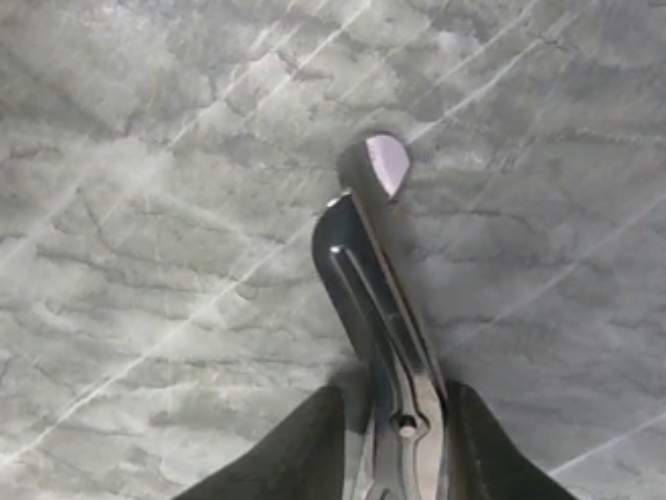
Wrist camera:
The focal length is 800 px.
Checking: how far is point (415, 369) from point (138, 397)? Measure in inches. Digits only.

2.1

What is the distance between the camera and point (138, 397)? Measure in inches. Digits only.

6.0

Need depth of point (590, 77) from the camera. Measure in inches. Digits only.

4.4

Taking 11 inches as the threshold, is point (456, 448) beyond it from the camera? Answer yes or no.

No

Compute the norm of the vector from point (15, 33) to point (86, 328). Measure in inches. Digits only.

2.0

